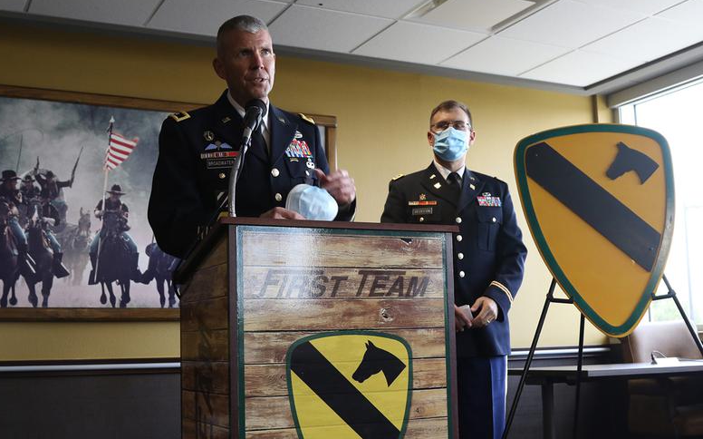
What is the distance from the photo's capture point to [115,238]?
15.2ft

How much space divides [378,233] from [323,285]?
0.15 m

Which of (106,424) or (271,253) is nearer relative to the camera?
(271,253)

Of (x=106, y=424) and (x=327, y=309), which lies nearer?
(x=327, y=309)

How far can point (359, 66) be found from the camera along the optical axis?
18.0 feet

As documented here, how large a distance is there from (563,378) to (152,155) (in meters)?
2.78

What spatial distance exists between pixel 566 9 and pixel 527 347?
7.77ft

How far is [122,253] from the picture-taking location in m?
4.65

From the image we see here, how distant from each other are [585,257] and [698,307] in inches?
150

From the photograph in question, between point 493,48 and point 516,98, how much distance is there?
0.92 m

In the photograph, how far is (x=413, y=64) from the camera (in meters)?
5.48

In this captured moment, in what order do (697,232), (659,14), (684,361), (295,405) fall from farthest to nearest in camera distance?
(697,232), (659,14), (684,361), (295,405)

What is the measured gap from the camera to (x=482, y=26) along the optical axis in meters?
4.80

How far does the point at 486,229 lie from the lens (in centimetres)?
298

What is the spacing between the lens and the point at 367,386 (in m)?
1.56

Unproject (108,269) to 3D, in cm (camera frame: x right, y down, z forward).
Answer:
(-138, 29, 461)

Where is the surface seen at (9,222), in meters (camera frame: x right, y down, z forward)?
(-1.86, 0.02, 4.42)

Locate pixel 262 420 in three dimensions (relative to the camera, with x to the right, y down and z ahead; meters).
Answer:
(-0.16, 0.36, 1.46)

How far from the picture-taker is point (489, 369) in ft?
8.99

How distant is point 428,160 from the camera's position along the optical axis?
5.63 metres

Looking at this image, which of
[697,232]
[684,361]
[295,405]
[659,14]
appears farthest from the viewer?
[697,232]

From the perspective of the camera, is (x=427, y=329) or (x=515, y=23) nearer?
(x=427, y=329)

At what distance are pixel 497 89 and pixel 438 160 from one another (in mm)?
3015
